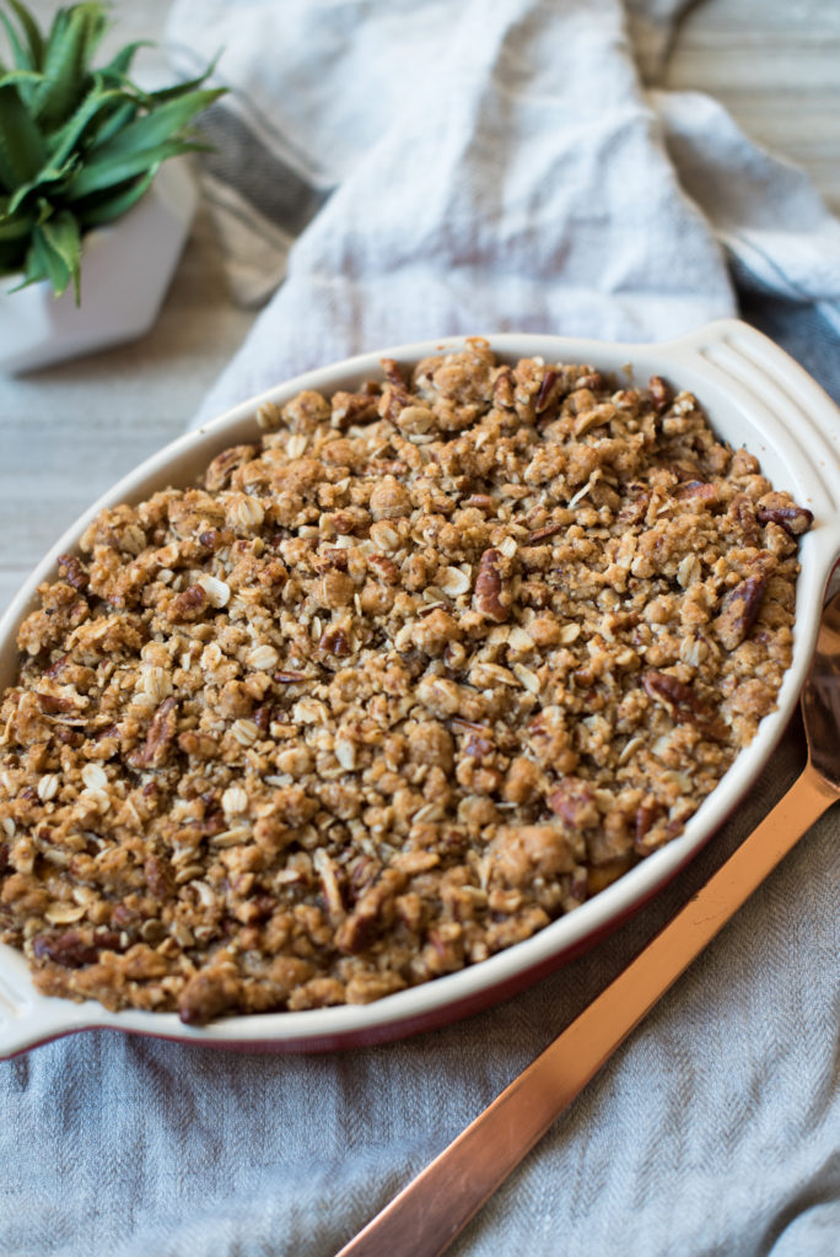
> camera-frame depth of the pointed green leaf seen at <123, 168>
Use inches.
The camera is 19.0 inches from the pointed green leaf seen at <123, 168>.
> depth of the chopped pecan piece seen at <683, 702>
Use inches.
The camera is 15.0 inches from the chopped pecan piece seen at <683, 702>.
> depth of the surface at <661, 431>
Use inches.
The camera is 16.9 inches from the surface at <661, 431>.
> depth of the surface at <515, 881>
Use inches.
The camera is 14.4 inches from the surface at <515, 881>.
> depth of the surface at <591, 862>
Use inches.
The camera is 14.7 inches from the surface at <591, 862>.
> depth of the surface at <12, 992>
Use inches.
The camera is 14.5 inches from the surface at <12, 992>.
